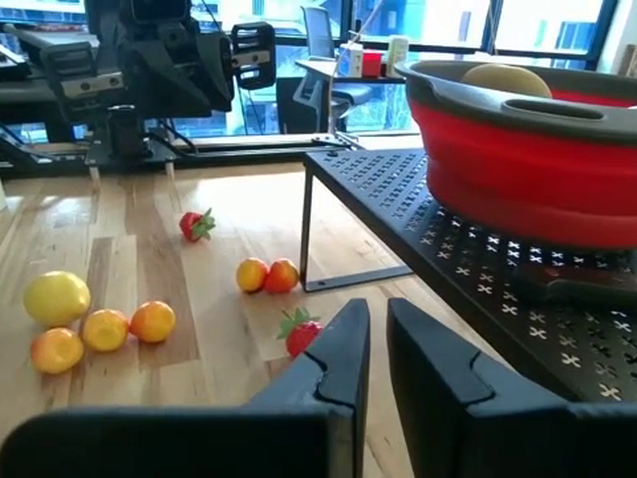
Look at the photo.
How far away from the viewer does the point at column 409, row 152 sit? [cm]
38.0 centimeters
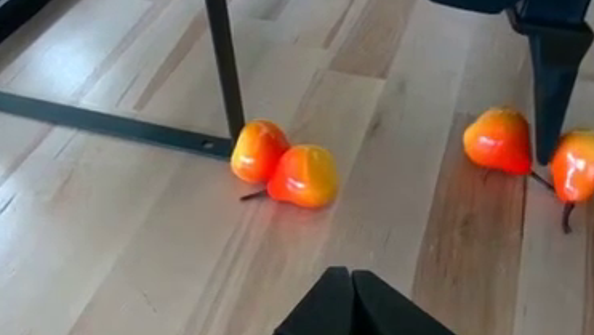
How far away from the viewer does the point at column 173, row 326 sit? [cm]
21.7 centimeters
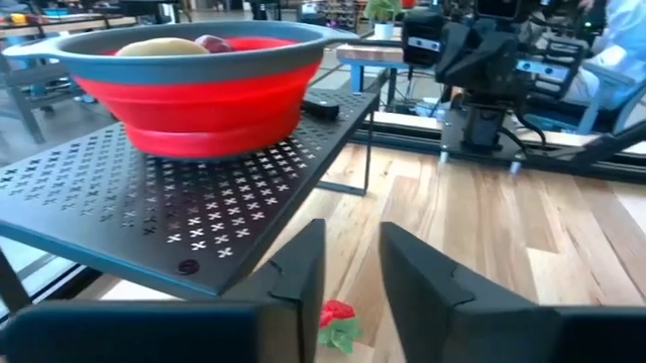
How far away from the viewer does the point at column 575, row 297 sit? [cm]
30.2 centimeters
